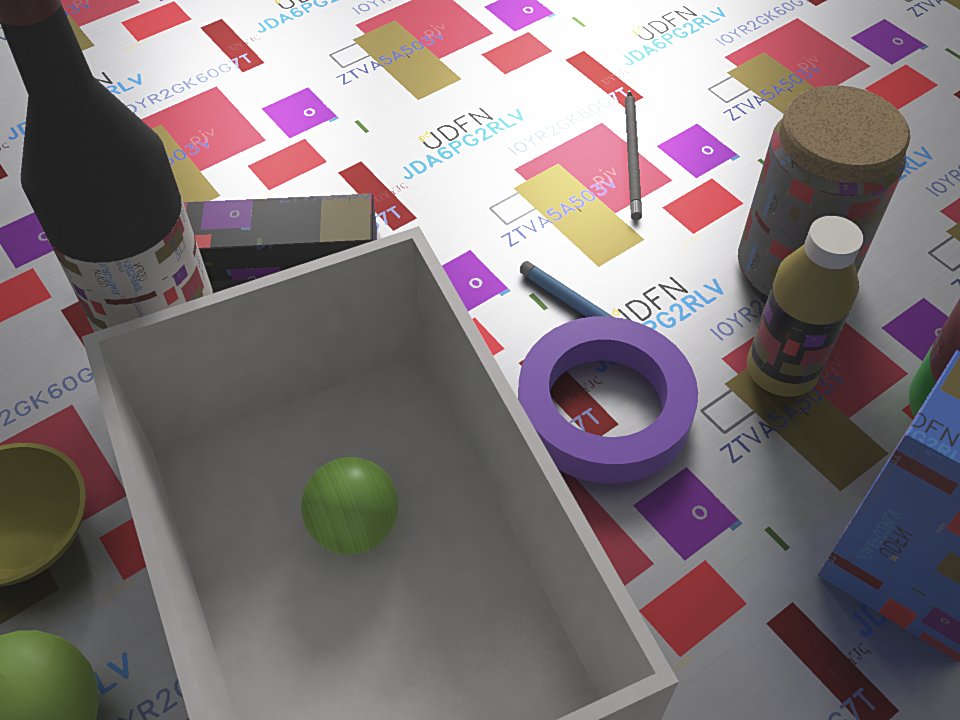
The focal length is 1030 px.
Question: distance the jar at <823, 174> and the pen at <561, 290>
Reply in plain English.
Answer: About 0.192 meters apart.

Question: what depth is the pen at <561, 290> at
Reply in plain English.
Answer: 0.725 meters.

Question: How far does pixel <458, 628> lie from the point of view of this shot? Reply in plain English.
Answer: 0.587 meters.

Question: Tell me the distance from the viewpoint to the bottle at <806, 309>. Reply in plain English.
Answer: Close to 0.613 meters.

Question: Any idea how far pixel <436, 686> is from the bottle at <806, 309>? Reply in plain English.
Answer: Just about 0.307 meters.

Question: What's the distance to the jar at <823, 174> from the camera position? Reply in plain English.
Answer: Depth: 0.630 meters.

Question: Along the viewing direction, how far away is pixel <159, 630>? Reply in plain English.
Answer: Roughly 0.590 meters from the viewpoint.

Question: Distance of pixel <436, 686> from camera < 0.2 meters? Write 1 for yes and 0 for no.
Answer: 0

